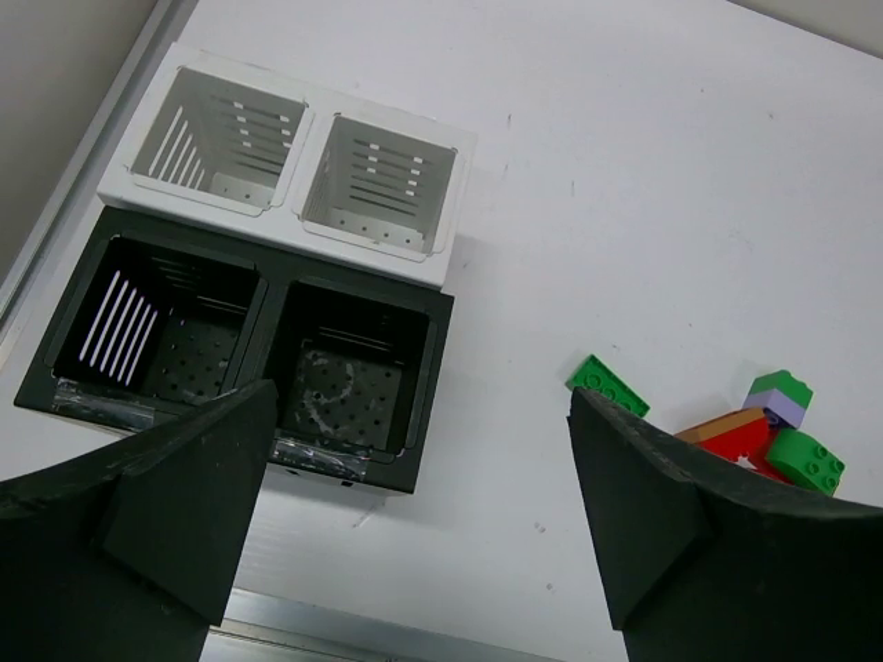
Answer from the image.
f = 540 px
The bins at (283, 262) is located 0.163 m from the end effector's fingertips.
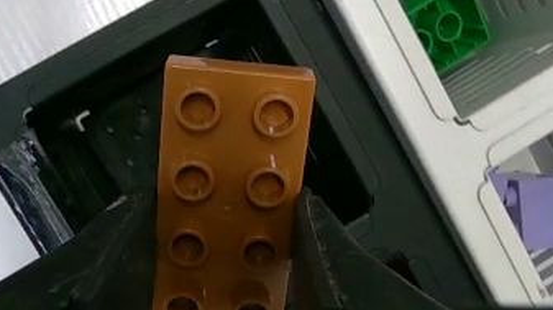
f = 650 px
The black containers at (107, 56) is located 0.061 m from the end effector's fingertips.
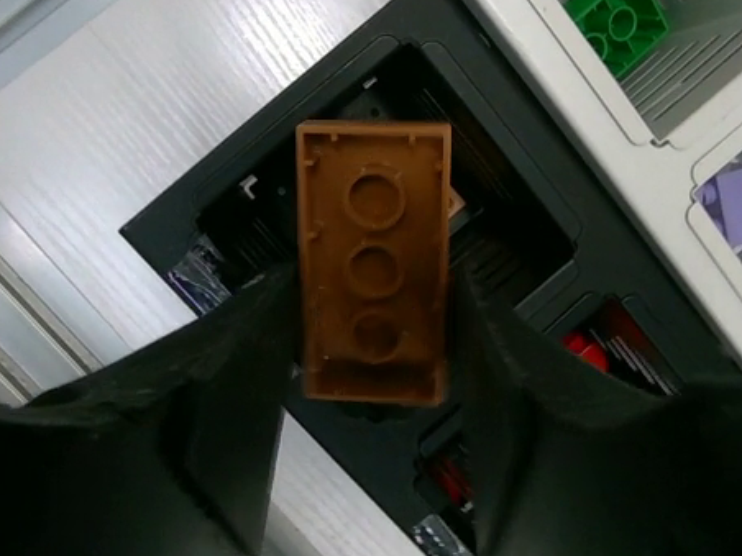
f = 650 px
The black bin at (522, 159) is located 0.056 m from the end effector's fingertips.
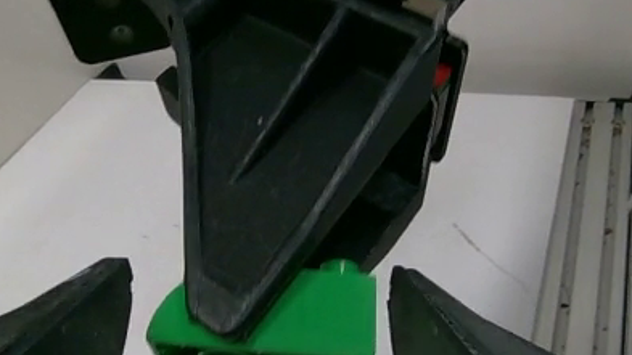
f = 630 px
The green lego at (269, 325) is located 0.021 m from the end effector's fingertips.
